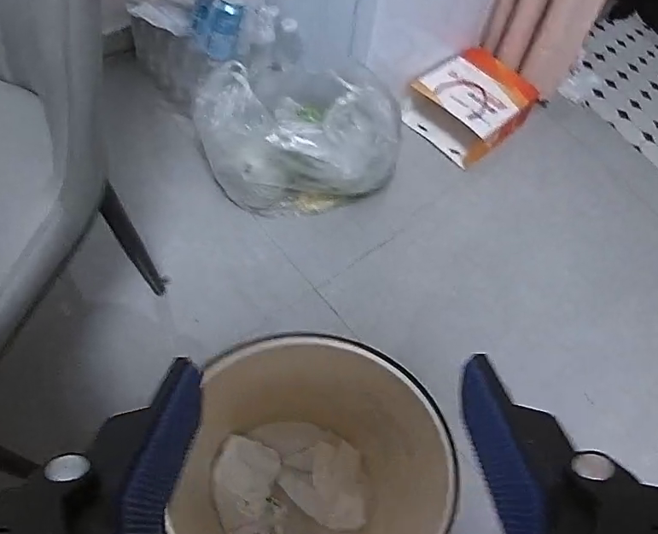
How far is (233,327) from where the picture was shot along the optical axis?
872 mm

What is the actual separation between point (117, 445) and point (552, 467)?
0.076m

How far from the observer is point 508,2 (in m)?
1.060

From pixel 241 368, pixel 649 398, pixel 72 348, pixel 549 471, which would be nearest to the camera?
pixel 549 471

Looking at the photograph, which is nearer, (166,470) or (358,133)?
(166,470)

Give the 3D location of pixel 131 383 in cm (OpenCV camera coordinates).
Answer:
(-32.0, 19.2, 79.8)

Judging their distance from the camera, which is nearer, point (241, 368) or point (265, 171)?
point (241, 368)

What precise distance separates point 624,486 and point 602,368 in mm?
979

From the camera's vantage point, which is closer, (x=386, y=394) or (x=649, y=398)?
(x=386, y=394)

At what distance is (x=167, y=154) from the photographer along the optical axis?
3.398 ft

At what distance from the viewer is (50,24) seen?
0.339 metres

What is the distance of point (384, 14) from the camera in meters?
0.839

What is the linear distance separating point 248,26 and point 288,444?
2.291 ft

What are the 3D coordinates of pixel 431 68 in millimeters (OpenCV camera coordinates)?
(230, -442, 1101)

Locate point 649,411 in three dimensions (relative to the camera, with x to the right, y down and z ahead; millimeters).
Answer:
(629, 295, 869)

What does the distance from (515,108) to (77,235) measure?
37.15 inches

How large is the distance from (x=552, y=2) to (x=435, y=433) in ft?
3.301

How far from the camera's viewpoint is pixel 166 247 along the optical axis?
0.930 meters

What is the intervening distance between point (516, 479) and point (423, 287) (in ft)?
2.884

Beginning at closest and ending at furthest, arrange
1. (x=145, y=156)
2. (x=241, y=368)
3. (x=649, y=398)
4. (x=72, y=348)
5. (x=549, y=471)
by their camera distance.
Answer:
(x=549, y=471)
(x=241, y=368)
(x=72, y=348)
(x=649, y=398)
(x=145, y=156)

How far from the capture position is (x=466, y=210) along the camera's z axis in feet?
3.444

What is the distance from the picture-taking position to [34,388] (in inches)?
30.12

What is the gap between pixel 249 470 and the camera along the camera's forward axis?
56.7 cm
